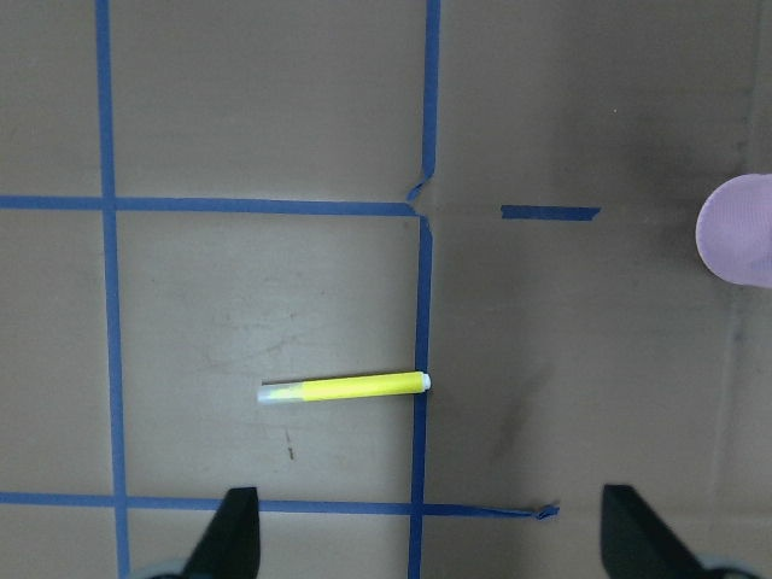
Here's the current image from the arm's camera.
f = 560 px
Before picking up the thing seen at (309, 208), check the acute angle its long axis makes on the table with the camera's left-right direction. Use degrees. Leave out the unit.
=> 1
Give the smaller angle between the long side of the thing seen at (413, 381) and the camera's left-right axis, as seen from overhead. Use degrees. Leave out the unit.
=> 6
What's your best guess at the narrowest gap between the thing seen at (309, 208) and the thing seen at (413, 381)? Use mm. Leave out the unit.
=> 118
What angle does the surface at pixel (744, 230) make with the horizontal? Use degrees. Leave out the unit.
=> 60
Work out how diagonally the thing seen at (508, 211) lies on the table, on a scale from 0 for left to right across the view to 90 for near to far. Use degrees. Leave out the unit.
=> 0
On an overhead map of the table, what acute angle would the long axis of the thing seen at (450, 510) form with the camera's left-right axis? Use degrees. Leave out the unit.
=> 0
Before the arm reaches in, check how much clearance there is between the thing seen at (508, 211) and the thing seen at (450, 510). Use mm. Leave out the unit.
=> 227
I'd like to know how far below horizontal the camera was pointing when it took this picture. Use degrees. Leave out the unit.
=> 83
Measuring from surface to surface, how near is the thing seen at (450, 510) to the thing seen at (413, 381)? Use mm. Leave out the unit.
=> 98
